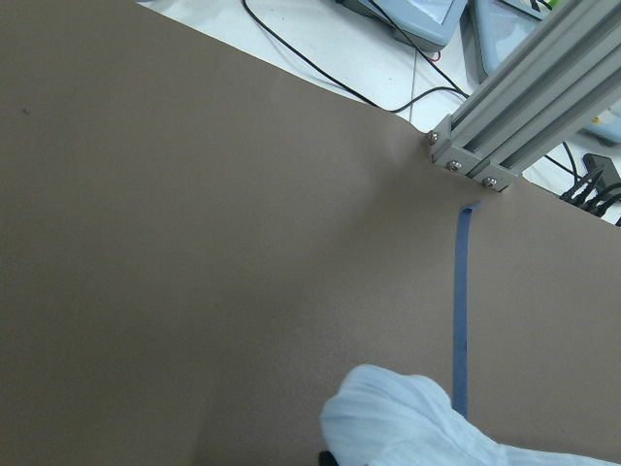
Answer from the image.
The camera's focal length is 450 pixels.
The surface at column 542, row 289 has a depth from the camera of 324 mm.
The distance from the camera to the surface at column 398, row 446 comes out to 184 mm.
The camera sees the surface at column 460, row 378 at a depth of 264 mm.
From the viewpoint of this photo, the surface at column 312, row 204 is 282 mm away.
